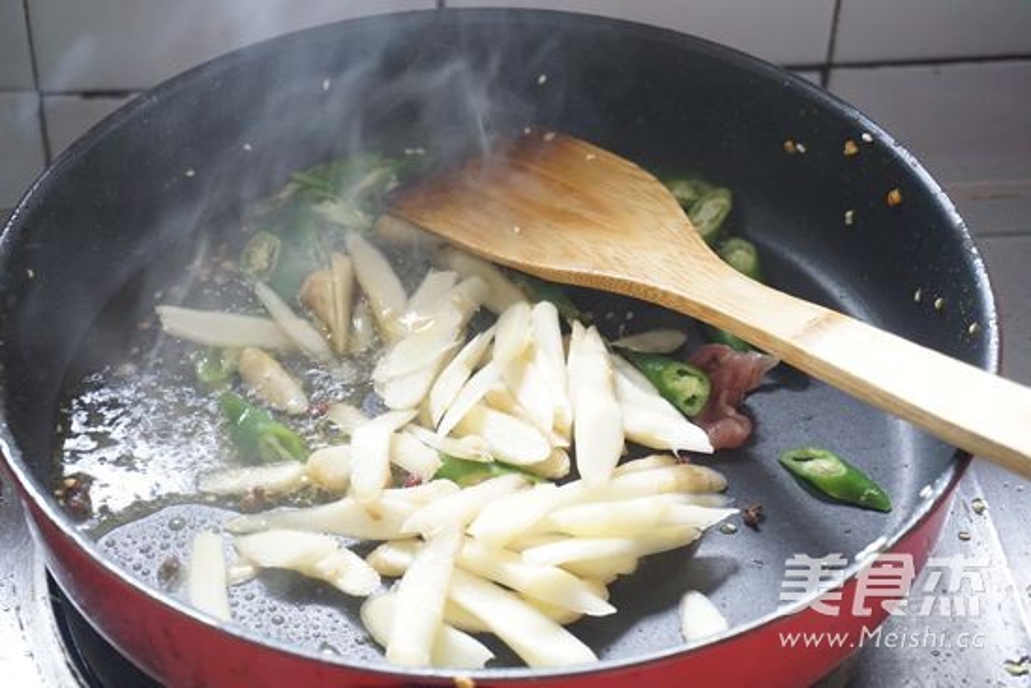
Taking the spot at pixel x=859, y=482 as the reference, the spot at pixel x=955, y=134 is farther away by 0.149 m.
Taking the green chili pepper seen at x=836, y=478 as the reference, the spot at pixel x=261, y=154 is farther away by 0.096 m.
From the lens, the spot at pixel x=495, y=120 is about 0.721 m away.
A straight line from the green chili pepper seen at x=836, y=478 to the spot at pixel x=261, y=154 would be 0.230 m long.
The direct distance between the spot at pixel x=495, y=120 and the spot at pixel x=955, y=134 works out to 0.171 m.
